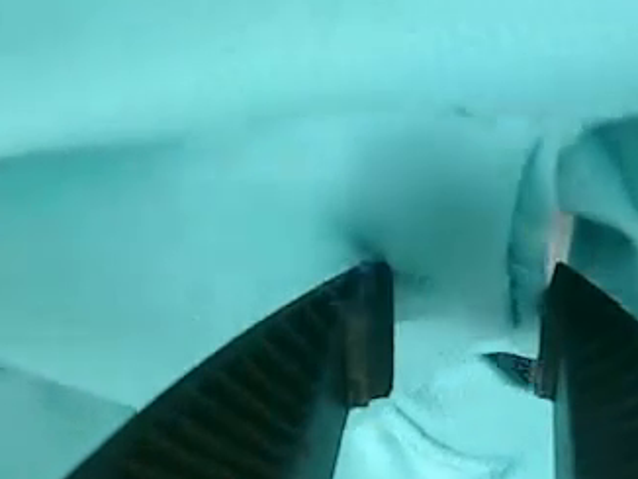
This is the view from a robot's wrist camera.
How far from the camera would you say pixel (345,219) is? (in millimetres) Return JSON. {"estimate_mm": 134}
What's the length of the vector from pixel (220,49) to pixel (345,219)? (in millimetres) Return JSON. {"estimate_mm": 32}
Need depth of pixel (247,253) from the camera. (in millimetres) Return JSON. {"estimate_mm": 140}
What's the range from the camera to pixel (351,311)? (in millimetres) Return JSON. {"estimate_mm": 121}
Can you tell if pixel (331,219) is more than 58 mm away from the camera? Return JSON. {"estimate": true}
